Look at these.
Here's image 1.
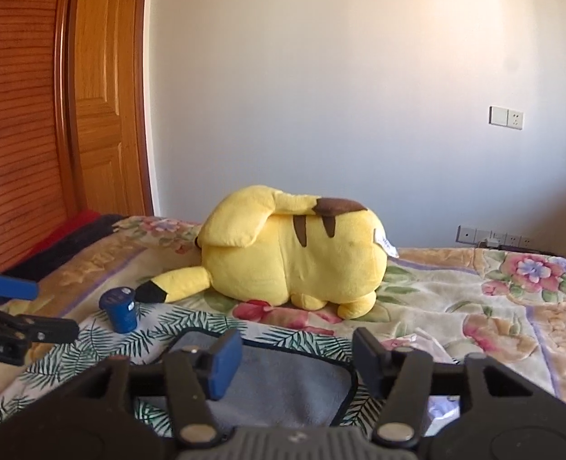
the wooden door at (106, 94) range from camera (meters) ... 1.46
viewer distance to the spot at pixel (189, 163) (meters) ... 1.81
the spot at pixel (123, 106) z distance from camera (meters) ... 1.59
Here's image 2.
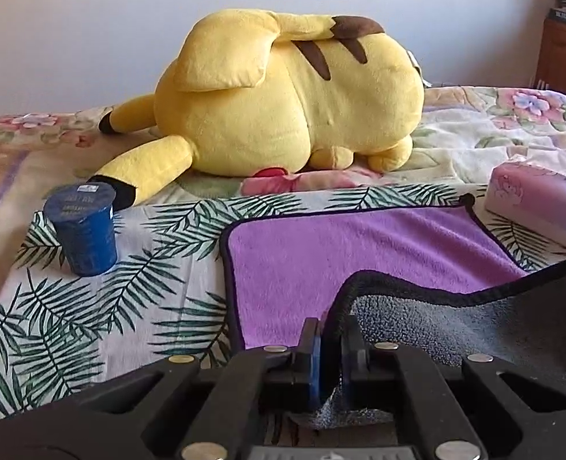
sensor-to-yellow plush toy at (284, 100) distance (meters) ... 0.52
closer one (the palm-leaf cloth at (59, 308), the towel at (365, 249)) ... palm-leaf cloth
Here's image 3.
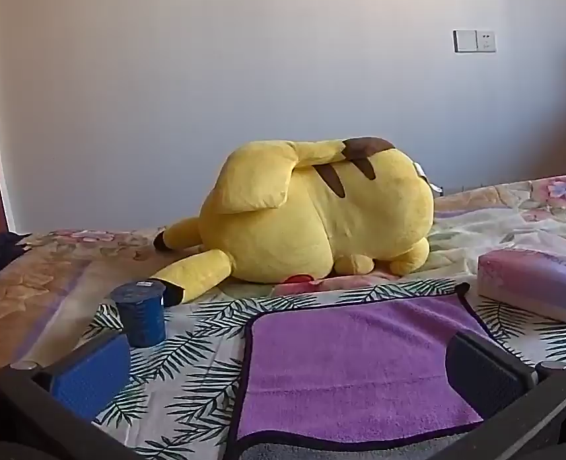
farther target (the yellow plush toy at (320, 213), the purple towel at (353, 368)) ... yellow plush toy
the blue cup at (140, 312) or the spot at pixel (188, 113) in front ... blue cup at (140, 312)
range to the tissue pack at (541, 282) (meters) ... 0.52
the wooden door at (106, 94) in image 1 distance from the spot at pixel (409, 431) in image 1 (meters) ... 1.85
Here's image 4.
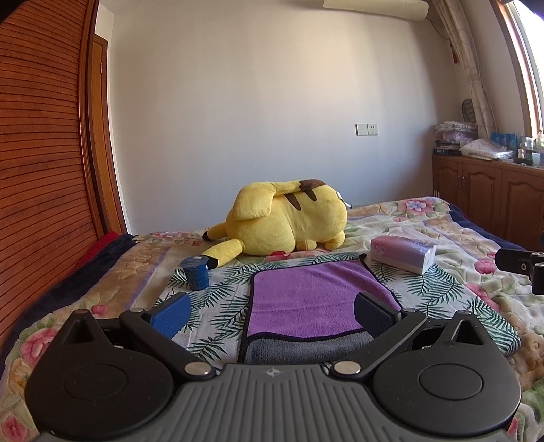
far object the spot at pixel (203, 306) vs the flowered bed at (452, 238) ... flowered bed at (452, 238)
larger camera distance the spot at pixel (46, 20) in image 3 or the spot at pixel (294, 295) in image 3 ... spot at pixel (46, 20) in image 3
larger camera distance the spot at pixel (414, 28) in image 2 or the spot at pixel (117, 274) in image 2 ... spot at pixel (414, 28) in image 2
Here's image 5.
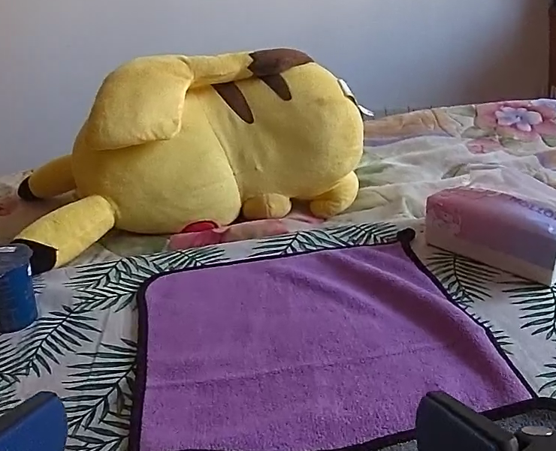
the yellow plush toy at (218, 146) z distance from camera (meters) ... 0.67
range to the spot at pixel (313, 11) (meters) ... 1.60
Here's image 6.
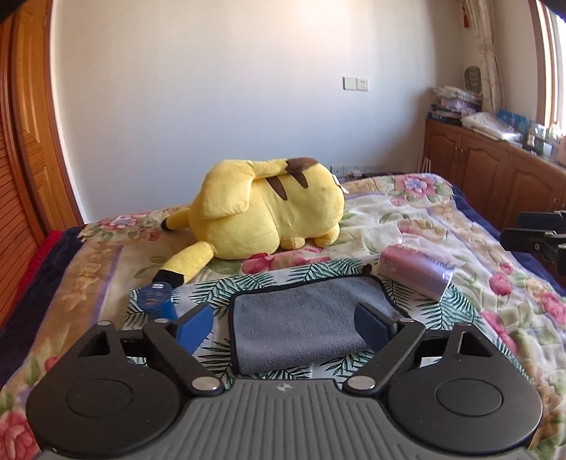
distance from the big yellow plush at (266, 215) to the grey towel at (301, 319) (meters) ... 0.26
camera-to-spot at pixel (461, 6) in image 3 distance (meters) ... 1.57
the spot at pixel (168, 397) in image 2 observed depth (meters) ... 0.08
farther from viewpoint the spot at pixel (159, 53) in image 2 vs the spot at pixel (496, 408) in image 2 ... spot at pixel (159, 53) in image 2
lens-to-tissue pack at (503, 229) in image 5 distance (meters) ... 0.51
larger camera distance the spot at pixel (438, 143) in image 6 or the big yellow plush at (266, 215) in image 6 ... spot at pixel (438, 143) in image 6
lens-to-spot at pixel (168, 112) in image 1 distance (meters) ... 1.74
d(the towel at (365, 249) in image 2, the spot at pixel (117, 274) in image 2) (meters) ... 0.22
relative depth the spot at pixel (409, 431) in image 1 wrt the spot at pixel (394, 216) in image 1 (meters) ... -1.48
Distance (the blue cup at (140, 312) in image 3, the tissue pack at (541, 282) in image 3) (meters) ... 0.47
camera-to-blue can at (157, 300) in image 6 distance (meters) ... 0.39
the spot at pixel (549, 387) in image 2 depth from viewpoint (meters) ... 0.07
